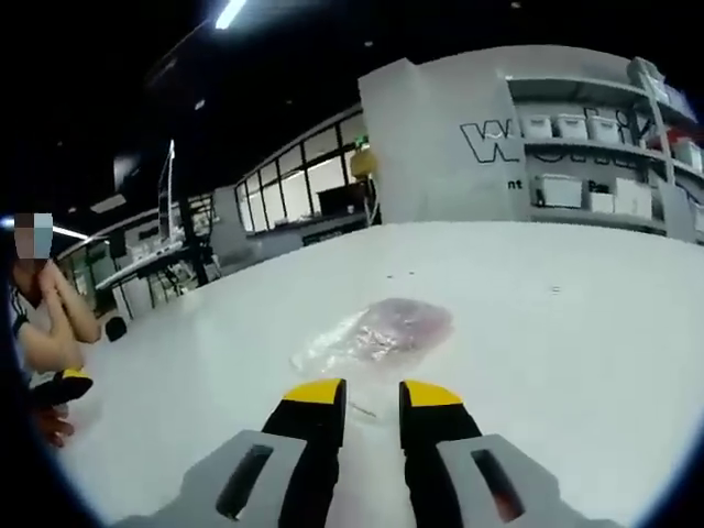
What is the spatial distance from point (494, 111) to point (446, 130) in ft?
1.988

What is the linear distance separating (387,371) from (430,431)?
0.337 ft

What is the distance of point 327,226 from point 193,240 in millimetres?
1823

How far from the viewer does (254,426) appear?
11.9 cm

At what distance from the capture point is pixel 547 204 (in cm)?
148.0

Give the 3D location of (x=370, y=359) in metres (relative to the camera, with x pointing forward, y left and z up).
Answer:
(0.179, -0.003, -0.068)

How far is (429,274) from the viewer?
0.339 metres

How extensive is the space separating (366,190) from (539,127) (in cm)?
195.2

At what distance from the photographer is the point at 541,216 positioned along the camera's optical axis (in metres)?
1.500

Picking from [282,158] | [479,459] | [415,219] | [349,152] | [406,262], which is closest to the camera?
[479,459]

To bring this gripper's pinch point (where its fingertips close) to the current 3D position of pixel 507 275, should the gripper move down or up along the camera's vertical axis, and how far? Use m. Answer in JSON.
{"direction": "up", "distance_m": 0.054}

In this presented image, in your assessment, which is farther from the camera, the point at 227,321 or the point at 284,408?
the point at 227,321

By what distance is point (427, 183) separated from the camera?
7.871 ft

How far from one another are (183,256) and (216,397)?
1.754 ft

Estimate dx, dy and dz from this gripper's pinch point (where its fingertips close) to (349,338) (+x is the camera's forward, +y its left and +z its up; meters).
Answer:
(0.087, 0.028, -0.005)

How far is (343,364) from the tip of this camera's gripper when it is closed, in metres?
0.061

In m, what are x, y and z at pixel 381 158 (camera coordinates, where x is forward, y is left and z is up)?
(2.527, -0.174, 1.380)

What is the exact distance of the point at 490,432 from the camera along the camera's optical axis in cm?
9.1

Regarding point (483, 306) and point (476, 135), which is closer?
point (483, 306)

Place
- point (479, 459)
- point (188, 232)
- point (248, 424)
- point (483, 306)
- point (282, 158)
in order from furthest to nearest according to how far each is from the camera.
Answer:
point (282, 158) → point (188, 232) → point (483, 306) → point (248, 424) → point (479, 459)

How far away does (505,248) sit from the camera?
15.88 inches

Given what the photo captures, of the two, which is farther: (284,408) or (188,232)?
(188,232)

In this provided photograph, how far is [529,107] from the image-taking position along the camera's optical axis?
1.418 metres

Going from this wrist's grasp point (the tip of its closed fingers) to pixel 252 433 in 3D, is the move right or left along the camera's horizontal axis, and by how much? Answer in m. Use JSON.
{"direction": "left", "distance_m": 0.048}

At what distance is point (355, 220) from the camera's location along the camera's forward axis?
2576 mm

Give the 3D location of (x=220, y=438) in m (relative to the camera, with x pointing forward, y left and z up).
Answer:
(0.105, 0.099, -0.111)

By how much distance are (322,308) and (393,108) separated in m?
2.787
